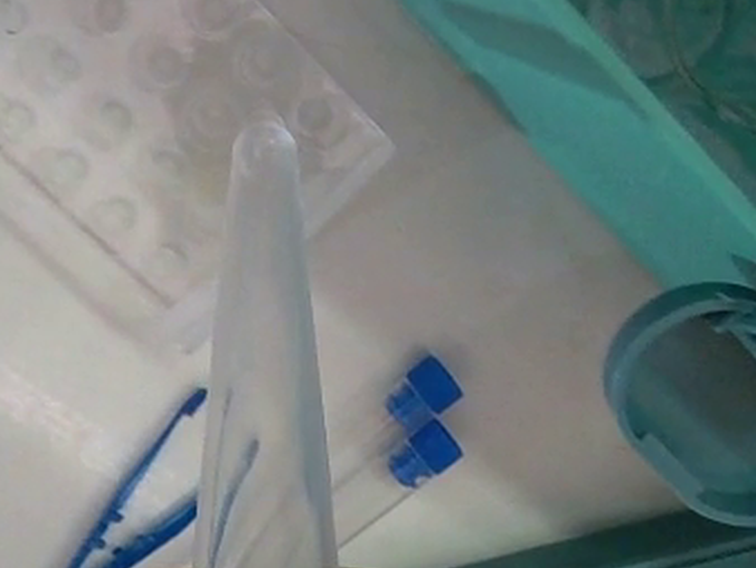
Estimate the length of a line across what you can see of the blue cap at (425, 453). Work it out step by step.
Physical span ~ 2.1 cm
Edge pixels: (392, 475), (450, 437)
Apparent span = sqrt((450 - 392)**2 + (475 - 437)**2) = 69 px
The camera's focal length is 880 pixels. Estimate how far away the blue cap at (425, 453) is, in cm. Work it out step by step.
Depth = focal length * physical span / apparent span = 880 * 2.1 / 69 = 26.8 cm
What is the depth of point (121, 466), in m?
0.274
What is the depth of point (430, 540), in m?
0.282
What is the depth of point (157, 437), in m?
0.271
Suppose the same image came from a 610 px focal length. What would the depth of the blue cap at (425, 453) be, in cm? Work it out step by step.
Depth = focal length * physical span / apparent span = 610 * 2.1 / 69 = 18.6 cm
